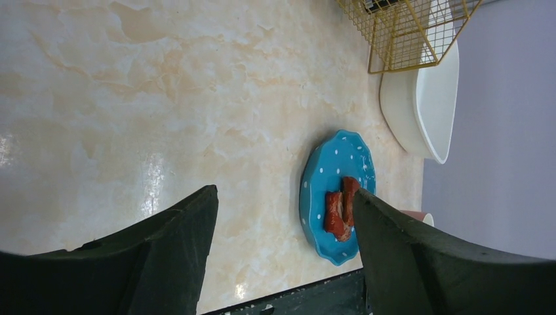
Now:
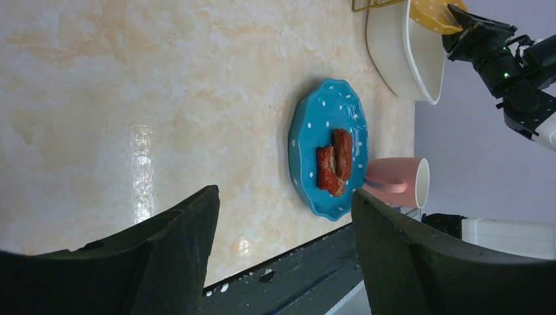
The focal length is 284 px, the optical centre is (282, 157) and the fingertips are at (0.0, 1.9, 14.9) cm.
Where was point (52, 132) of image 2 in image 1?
[109, 150]
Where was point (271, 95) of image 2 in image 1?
[290, 139]
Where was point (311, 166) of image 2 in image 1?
[319, 208]
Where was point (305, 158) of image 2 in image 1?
[315, 200]
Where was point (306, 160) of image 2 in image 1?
[315, 202]
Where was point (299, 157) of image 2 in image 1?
[309, 198]
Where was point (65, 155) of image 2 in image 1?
[114, 170]
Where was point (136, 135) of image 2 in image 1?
[172, 161]
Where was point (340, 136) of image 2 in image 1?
[349, 183]
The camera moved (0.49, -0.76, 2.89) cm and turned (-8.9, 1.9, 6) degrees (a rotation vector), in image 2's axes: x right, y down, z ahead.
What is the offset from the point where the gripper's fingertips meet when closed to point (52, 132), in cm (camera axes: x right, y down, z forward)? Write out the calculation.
In image 1: (109, 150)
Lens distortion: small
Corrected for the turn = (109, 150) rotated by (8.9, -1.9, -6) degrees = (92, 124)
Shift in x = 92 − 52 = 40 px
Pixels from centre = 92 − 282 = -190 px
Depth = (focal length × move right − pixels from centre × move ahead) / shift = (284 × 0.49 − (-190) × 2.89) / 40 = (139.16 − (-549.1)) / 40 = 688.26 / 40 = 17.2 cm
Right of the camera ≈ -14.1 cm
Down from the camera ≈ -1.6 cm
From the fingertips = (right, down, depth) − fingertips = (-14.1, -1.6, 17.2) − (0.0, 1.9, 14.9) = (-14.1, -3.5, 2.3) cm
Between the fingers? no
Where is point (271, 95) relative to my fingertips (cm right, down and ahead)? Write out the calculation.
In image 1: (290, 139)
Lens distortion: small
Corrected for the turn = (290, 139) rotated by (8.9, -1.9, -6) degrees = (276, 94)
Shift in x = 276 − 271 = 5 px, too small to triangulate
Depth ≈ 32.3 cm
Right of the camera = (x − centre x) × depth / focal length = (271 − 282) × 32.3 / 284 = -1.3 cm
Down from the camera = (y − centre y) × depth / focal length = (95 − 157) × 32.3 / 284 = -7.1 cm
From the fingertips = (right, down, depth) − fingertips = (-1.3, -7.1, 32.3) − (0.0, 1.9, 14.9) = (-1.3, -9.0, 17.4) cm
Between the fingers? no
